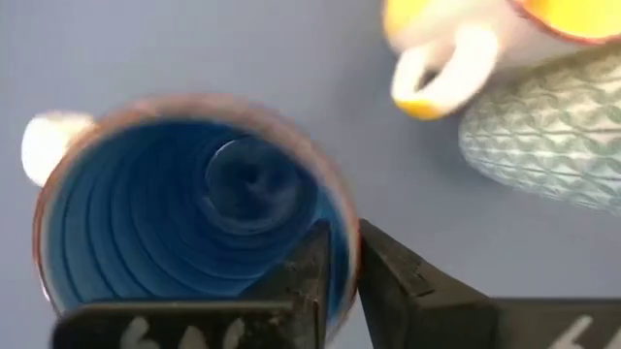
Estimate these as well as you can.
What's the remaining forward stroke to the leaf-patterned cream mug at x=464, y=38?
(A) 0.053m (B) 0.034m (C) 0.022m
B
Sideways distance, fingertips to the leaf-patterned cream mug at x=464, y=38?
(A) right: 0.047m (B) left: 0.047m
A
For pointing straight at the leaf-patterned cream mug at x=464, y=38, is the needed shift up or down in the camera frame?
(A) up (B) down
A
